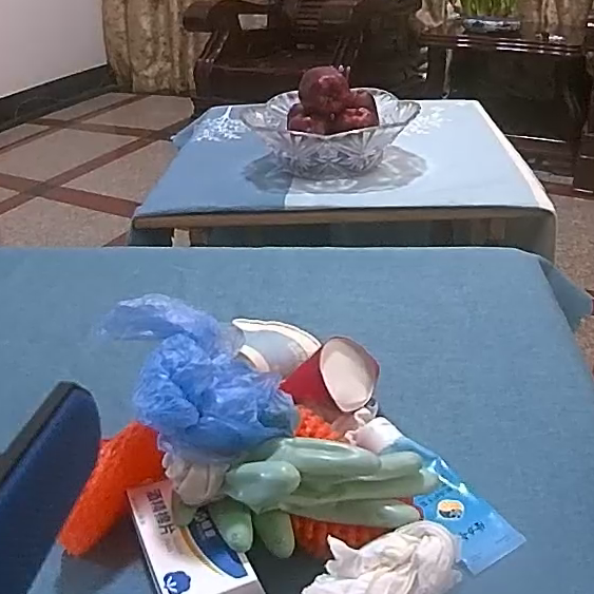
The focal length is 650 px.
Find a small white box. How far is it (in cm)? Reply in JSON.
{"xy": [203, 583], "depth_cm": 30.9}
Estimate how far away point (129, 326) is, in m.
0.358
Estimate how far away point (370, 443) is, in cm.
42.7
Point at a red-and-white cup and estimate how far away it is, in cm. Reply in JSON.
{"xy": [338, 379], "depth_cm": 43.9}
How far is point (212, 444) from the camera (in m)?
0.336
